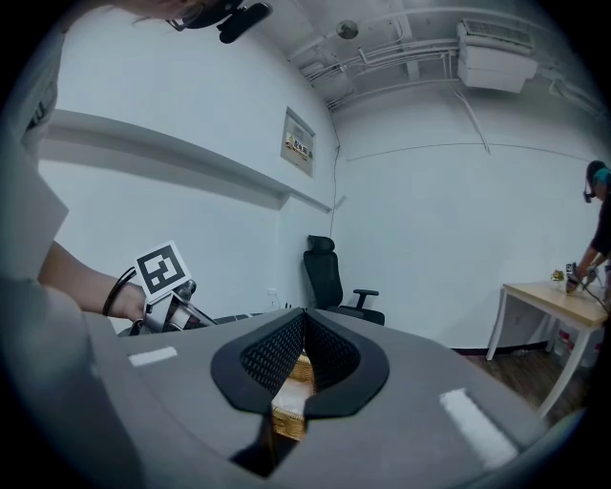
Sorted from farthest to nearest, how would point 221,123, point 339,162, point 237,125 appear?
point 339,162 > point 237,125 > point 221,123

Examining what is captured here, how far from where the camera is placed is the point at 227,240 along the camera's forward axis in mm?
804

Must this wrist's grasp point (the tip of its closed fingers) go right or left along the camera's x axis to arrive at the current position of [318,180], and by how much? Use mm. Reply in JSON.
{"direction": "right", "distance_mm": 116}

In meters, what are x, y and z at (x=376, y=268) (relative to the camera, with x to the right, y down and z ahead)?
(0.698, 0.304, 1.345)

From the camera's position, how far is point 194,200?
63.6 centimetres

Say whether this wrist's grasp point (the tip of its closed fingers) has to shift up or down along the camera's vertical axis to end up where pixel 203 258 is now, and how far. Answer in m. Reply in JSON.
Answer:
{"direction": "down", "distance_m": 0.055}

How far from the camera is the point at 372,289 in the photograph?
1.34m

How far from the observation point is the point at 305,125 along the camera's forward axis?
120.1 centimetres

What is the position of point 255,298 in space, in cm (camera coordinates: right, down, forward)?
(-37.3, 43.2, 96.0)

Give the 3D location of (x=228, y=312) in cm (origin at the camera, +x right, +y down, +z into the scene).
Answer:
(-50.0, 47.3, 79.0)

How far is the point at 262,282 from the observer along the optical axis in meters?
1.01

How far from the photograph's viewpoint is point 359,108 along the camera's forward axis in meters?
1.48

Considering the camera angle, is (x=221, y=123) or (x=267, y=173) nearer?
(x=221, y=123)

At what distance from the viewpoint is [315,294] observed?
3.438 ft

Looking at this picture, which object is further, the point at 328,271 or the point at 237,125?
the point at 328,271

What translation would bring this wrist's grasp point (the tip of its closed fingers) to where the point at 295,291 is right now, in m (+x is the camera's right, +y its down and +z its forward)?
(-0.091, 0.393, 1.052)

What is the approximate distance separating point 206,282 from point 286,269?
1.856 ft

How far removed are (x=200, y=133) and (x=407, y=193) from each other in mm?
1660

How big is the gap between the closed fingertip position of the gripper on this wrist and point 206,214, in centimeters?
82.7

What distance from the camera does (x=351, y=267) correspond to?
149.5 centimetres

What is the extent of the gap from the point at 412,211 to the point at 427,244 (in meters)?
0.33

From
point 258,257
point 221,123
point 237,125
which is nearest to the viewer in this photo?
point 221,123

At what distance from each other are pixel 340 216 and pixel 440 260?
111.2cm

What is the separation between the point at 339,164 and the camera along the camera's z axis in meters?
1.65

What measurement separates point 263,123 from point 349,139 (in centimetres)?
125.2

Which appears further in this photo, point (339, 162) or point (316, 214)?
point (339, 162)

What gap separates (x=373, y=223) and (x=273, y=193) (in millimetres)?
1021
